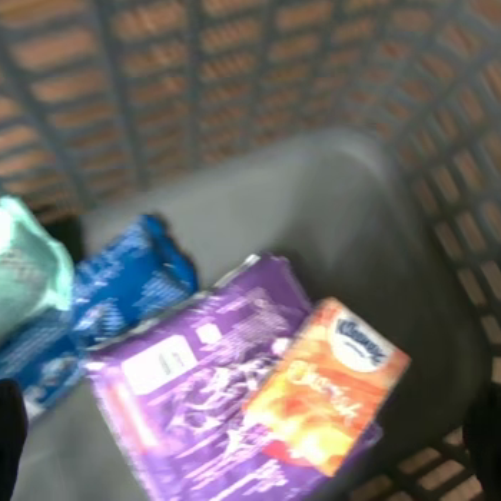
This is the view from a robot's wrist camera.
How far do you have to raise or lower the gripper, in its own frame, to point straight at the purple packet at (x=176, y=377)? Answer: down: 4.0 in
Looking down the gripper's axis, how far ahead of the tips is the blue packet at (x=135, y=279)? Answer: 6.9 in
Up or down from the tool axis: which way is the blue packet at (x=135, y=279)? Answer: down
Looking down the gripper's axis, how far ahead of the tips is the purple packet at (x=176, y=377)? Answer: 4.8 in
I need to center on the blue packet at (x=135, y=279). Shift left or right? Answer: left
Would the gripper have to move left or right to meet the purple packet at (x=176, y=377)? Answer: left
